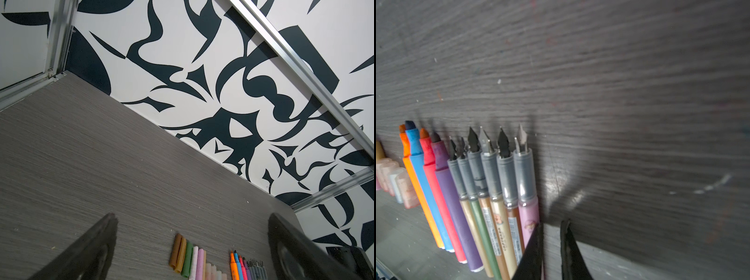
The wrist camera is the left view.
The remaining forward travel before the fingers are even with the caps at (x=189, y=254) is 12.8 centimetres.
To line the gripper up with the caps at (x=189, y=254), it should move 0.2 centimetres left and 27.6 centimetres down.
